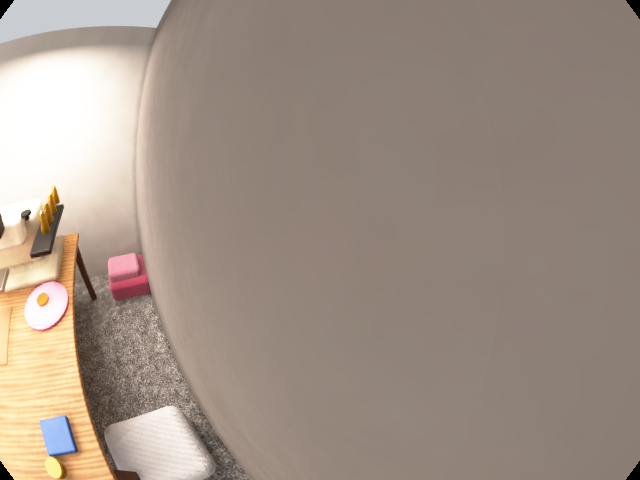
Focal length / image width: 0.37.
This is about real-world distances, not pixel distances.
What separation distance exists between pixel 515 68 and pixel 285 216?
0.11 m

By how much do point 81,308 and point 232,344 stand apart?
2.58m

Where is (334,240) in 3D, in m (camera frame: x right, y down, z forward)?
(0.006, 0.000, 0.090)

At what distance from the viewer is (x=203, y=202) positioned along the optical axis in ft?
0.62

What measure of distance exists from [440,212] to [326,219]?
4.4 centimetres

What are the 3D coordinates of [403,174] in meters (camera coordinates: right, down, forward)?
(0.025, -0.020, 0.066)

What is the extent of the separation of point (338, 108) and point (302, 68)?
1.28 inches

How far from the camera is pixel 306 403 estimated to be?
0.431ft

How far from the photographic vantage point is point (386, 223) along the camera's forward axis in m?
0.07

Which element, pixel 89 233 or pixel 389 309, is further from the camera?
pixel 89 233

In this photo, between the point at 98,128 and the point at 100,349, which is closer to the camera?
the point at 98,128

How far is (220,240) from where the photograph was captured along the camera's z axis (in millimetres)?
173

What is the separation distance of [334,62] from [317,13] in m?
0.04

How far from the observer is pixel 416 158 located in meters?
0.06

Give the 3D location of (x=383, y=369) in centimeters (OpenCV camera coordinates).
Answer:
(2.6, 5.3, 8.3)

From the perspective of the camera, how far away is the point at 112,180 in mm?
1456

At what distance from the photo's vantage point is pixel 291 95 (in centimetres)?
9.3

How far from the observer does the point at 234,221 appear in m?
0.15

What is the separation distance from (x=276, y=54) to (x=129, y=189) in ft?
7.71

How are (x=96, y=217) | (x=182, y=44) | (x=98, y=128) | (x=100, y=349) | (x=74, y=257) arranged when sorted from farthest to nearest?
(x=96, y=217)
(x=100, y=349)
(x=98, y=128)
(x=74, y=257)
(x=182, y=44)

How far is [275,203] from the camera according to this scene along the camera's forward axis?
11.3 cm

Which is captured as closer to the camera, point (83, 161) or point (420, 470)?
point (420, 470)

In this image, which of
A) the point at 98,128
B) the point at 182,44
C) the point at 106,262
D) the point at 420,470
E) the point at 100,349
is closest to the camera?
the point at 420,470
